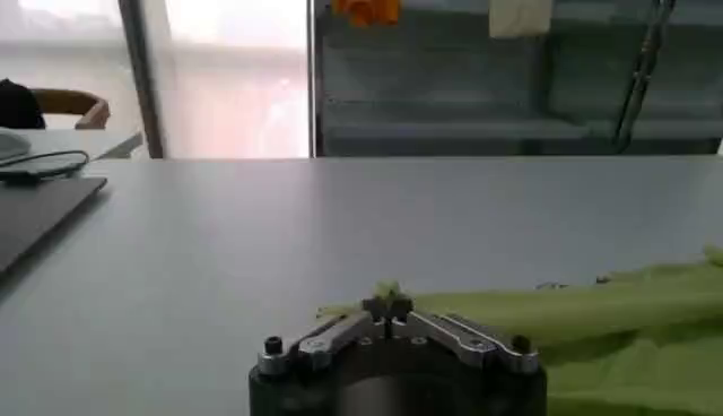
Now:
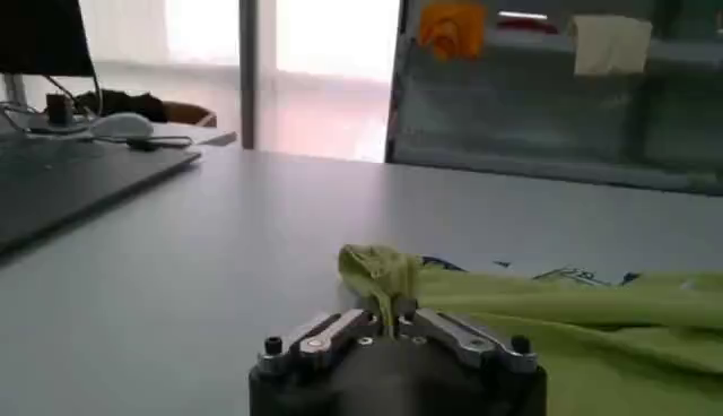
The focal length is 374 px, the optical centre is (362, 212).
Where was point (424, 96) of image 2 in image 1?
[342, 64]
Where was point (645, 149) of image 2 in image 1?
[551, 102]
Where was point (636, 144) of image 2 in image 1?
[543, 97]
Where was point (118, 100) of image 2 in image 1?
out of view
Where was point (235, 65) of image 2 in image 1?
[119, 37]
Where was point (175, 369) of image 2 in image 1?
out of view
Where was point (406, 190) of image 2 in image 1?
[354, 195]
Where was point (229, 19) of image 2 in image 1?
out of view
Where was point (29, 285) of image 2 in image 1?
out of view
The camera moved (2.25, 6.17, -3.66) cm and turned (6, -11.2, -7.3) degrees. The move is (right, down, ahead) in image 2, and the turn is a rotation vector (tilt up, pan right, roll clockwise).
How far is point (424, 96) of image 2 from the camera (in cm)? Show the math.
In image 1: (342, 64)
Lens distortion: small
Without the rotation = (342, 64) rotated by (-6, 11.2, 7.3) degrees = (431, 109)
Parallax in y = 109 - 96 = 13 px
Pixels from centre = 109 - 212 = -103 px
Depth = (focal length * move down - pixels from centre * move ahead) / parallax = (374 * 6.17 - (-103) * (-3.66)) / 13 = (2307.58 - 376.98) / 13 = 1930.6 / 13 = 148.5 cm
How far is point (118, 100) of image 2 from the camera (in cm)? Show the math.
In image 1: out of view, so can't triangulate
Depth ~ 155.9 cm
